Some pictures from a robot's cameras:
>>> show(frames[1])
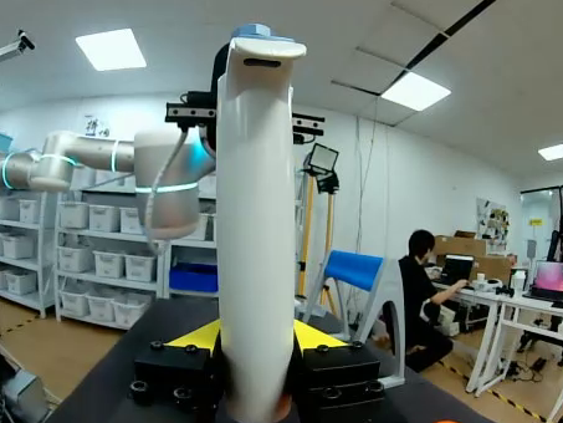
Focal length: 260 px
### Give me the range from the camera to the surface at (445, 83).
~2.05 meters

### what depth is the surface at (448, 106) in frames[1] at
~2.45 meters

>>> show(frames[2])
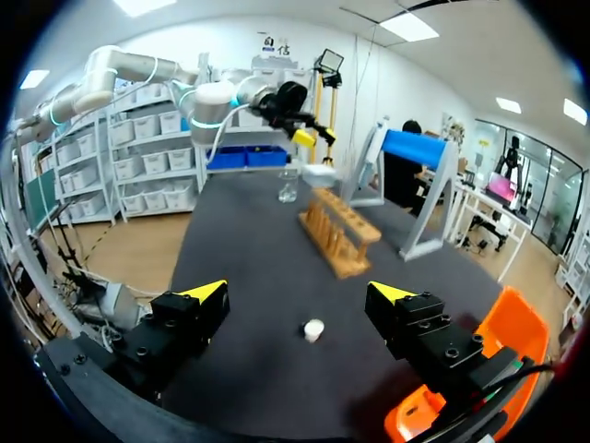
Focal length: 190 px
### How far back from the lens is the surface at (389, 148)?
~0.46 meters

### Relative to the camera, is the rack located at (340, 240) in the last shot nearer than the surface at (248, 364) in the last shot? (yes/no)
no

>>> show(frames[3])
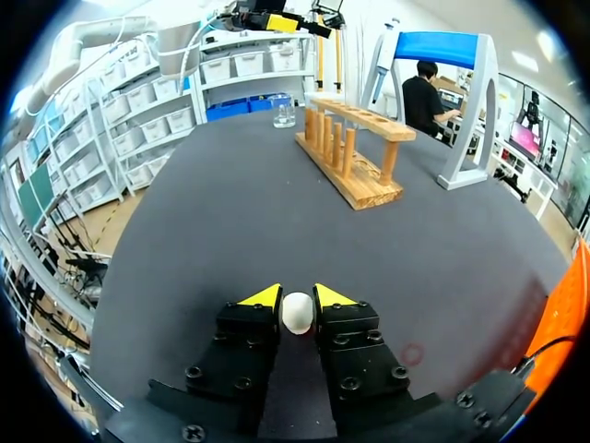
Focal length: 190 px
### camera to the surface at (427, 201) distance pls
~0.21 meters

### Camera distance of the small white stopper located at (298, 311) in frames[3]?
~0.09 meters

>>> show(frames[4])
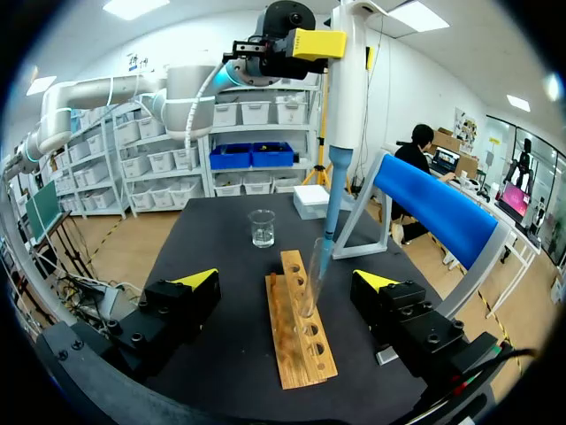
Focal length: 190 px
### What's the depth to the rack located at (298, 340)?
~0.20 meters

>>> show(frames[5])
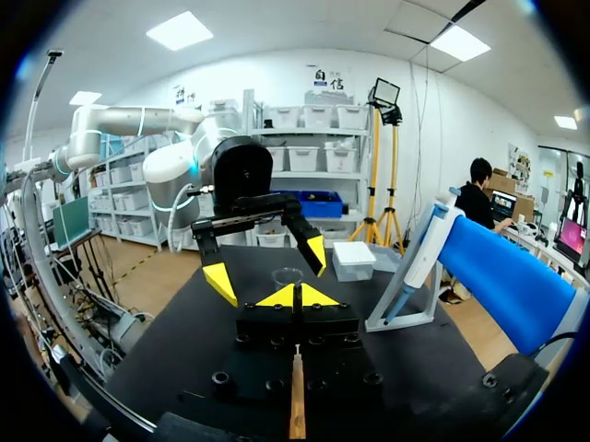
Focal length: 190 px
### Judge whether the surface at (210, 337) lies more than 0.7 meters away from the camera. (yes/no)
no

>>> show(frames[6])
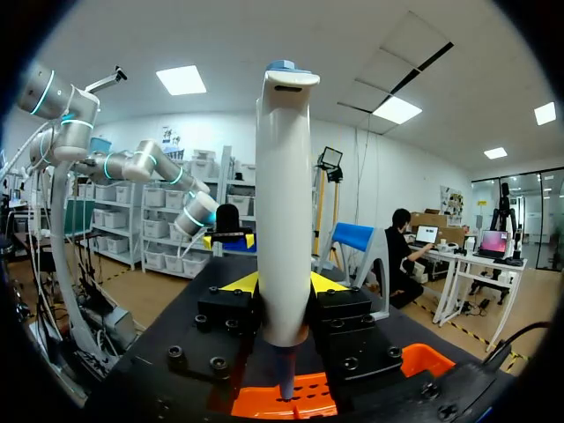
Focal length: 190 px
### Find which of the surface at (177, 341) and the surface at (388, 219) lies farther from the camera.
the surface at (388, 219)

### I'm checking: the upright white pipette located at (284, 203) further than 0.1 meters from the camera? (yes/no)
no

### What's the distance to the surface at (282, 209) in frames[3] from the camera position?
~0.21 meters

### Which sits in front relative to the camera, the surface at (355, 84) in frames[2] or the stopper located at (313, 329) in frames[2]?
the stopper located at (313, 329) in frames[2]

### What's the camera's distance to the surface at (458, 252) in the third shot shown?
~0.15 meters

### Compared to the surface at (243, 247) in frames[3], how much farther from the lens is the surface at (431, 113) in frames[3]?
~1.05 meters

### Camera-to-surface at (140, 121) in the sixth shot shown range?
~2.49 meters

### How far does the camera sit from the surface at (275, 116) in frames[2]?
~0.39 meters

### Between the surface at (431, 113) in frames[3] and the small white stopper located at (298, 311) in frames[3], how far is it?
~1.87 meters

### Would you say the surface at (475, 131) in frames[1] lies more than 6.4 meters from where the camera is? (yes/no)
no

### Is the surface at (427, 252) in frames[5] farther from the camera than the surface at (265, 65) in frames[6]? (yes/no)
no

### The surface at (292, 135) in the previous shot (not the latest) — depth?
~2.09 meters

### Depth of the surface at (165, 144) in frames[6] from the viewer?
~2.57 meters

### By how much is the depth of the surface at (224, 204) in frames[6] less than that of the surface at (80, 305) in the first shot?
1.30 meters

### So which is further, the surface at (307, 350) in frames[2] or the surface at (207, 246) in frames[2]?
the surface at (207, 246) in frames[2]

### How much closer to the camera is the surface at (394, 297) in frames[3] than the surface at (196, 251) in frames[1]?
2.51 meters

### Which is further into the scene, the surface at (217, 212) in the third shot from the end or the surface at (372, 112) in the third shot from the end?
the surface at (372, 112) in the third shot from the end

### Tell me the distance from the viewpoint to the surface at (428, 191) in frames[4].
~0.22 meters

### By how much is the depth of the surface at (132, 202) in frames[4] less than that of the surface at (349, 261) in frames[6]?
1.04 meters

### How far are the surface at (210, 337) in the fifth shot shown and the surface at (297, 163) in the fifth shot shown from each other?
~1.65 meters

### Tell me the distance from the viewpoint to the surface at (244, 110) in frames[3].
~1.59 meters

